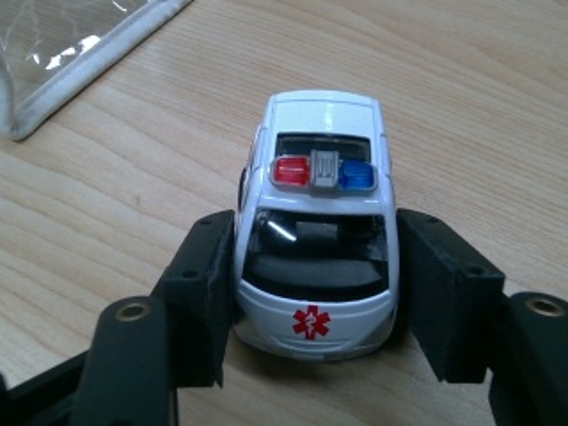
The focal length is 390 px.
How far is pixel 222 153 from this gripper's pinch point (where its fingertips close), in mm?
47

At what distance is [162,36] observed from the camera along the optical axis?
17.0 centimetres

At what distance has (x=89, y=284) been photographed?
0.110 meters

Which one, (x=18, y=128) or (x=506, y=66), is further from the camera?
(x=506, y=66)

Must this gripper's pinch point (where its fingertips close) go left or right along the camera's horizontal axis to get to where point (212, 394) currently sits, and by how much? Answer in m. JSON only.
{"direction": "left", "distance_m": 0.026}

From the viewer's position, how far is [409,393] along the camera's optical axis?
0.096 m

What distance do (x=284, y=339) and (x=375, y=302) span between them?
1.9 cm

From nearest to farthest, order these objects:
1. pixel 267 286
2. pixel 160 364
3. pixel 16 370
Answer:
pixel 160 364 < pixel 267 286 < pixel 16 370

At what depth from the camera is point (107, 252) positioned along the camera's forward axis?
115 millimetres

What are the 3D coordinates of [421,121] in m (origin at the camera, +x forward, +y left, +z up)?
(0.144, -0.051, 0.034)

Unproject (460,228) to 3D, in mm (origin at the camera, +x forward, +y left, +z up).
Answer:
(120, -55, -5)

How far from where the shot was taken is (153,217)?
0.400 feet

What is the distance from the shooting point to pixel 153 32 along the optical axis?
171mm

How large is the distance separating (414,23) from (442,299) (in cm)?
14.9

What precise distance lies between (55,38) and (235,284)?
6.17 inches

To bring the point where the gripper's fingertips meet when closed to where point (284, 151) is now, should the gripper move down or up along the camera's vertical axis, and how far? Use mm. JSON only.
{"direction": "up", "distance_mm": 20}

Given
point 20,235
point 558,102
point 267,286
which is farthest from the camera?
point 558,102

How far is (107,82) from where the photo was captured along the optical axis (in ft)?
0.506

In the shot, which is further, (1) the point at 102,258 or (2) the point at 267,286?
(1) the point at 102,258

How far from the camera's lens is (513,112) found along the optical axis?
0.146 m

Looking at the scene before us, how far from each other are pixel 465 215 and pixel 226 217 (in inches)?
3.06

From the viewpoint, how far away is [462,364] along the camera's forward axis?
7.1 centimetres

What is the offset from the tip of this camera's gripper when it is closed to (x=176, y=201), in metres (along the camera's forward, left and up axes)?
(0.013, 0.043, 0.010)

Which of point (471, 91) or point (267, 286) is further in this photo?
point (471, 91)

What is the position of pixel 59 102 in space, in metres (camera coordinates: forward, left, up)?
(0.144, 0.085, 0.042)

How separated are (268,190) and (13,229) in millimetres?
91
